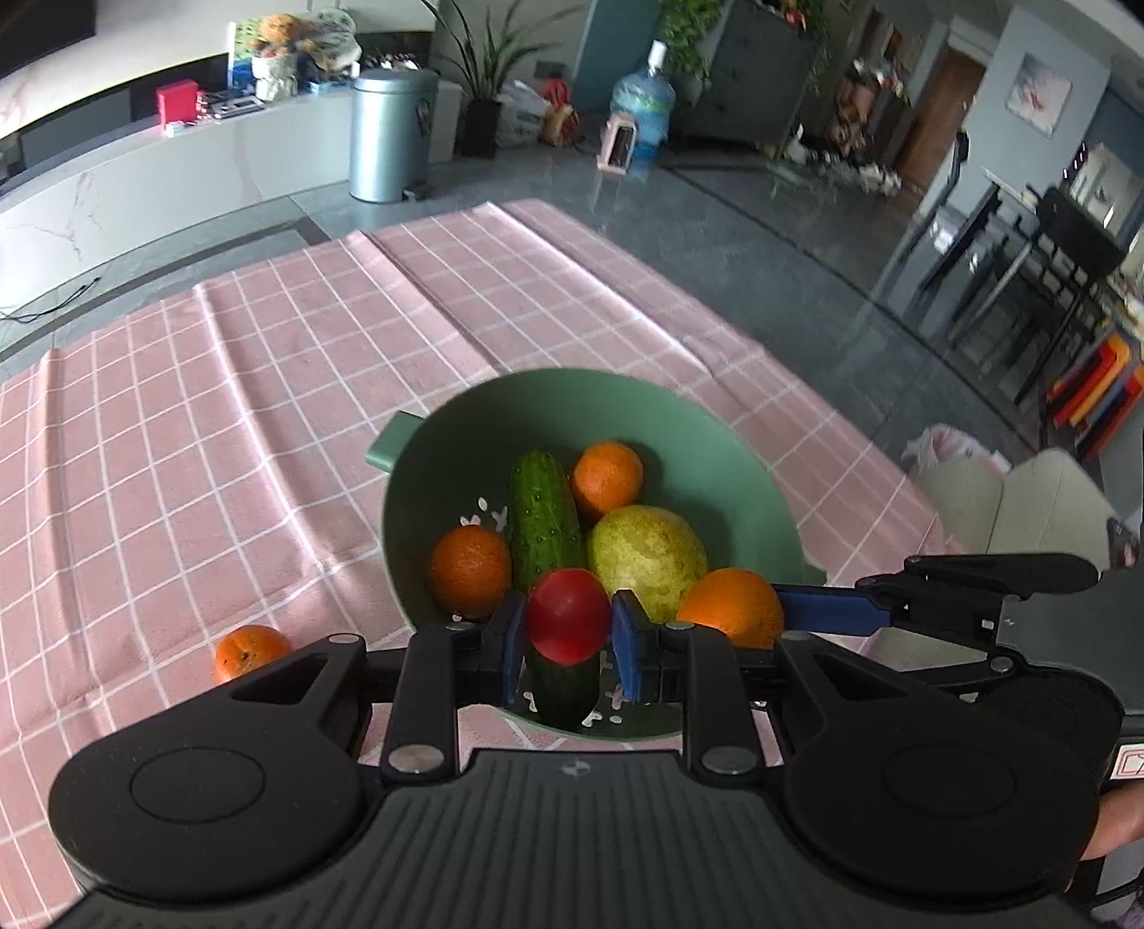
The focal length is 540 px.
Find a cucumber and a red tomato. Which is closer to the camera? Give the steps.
Cucumber: pixel (545, 540), depth ≈ 25.6 cm
Red tomato: pixel (570, 611), depth ≈ 14.9 cm
Compare the depths: 14.9 < 25.6
Closer to the camera: red tomato
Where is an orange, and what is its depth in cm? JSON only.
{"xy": [733, 601], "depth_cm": 17.8}
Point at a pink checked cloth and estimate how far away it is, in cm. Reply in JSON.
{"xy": [188, 485], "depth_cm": 27.5}
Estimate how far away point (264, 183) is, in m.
1.236
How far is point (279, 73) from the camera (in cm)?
107.5
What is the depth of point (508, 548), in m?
0.260
